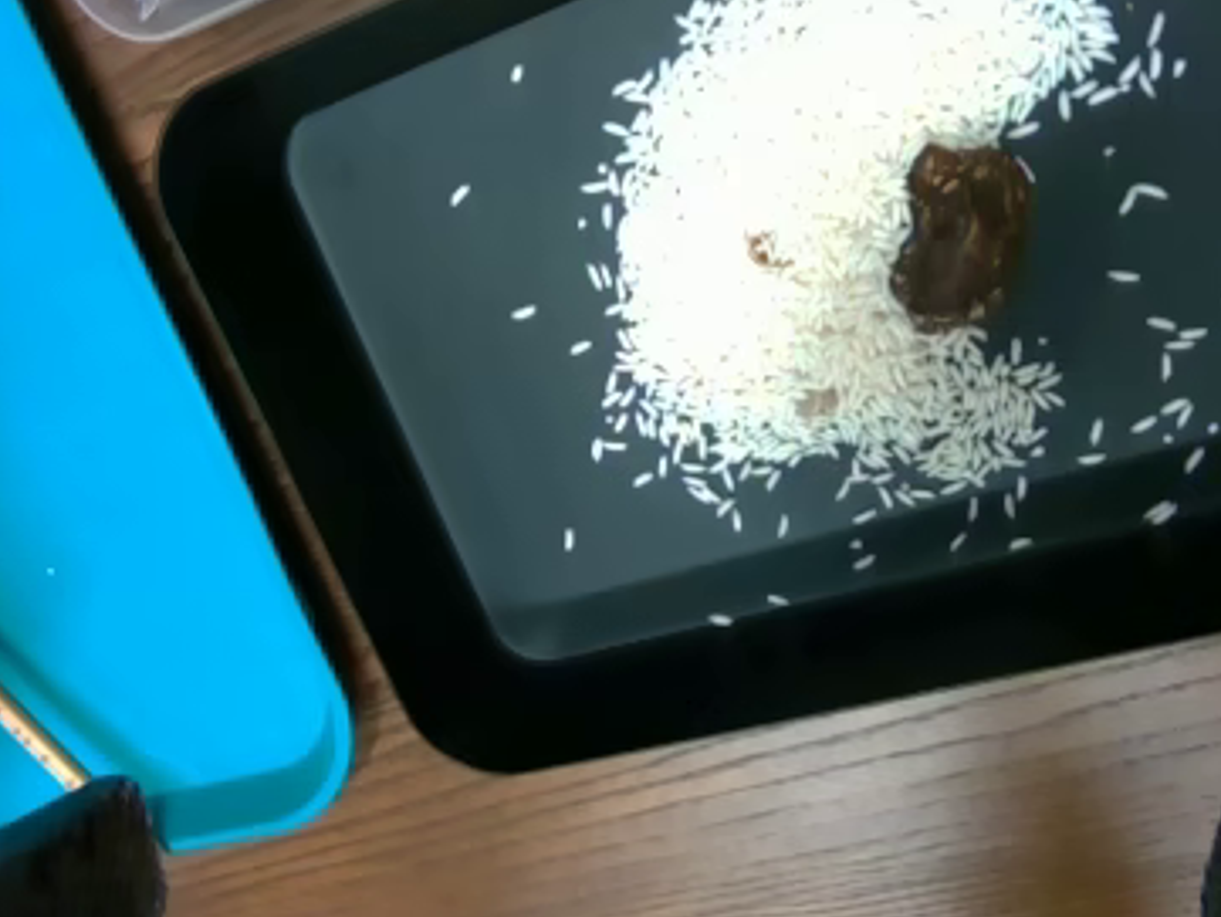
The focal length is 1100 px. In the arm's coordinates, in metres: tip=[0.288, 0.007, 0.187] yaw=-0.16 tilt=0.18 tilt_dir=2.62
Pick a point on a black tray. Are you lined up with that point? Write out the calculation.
Black tray: pixel (546, 668)
Where the gripper would land: (812, 309)
Offset right in the picture ≈ -0.073 m
Offset up in the picture ≈ -0.111 m
Picture right, in the arm's axes = (cos(yaw), sin(yaw)) = (cos(-0.16), sin(-0.16)) = (0.987, -0.159)
Picture up, in the arm's axes = (-sin(yaw), cos(yaw)) = (0.159, 0.987)
Move = offset right × picture right + offset up × picture up = -0.073 × (0.987, -0.159) + (-0.111) × (0.159, 0.987) = (-0.090, -0.098) m
Goal = tip + move = (0.288, 0.007) + (-0.090, -0.098) = (0.198, -0.091) m
Distance to move = √((-0.090)² + (-0.098)²) = 0.133 m
Lined up (within 0.02 m)? 0.133 ≥ 0.02, so no
